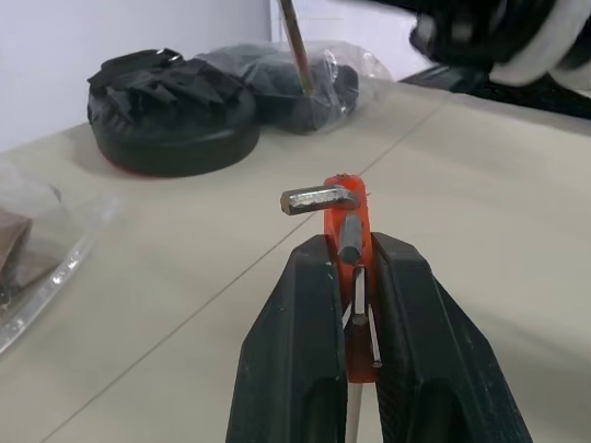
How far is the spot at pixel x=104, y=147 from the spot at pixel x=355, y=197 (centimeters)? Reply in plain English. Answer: Just about 47.3 centimeters.
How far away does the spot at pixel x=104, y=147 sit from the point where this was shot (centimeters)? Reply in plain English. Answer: Looks like 49.7 centimeters.
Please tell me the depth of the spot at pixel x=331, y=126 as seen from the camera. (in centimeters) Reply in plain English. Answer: Looks like 58.1 centimeters.
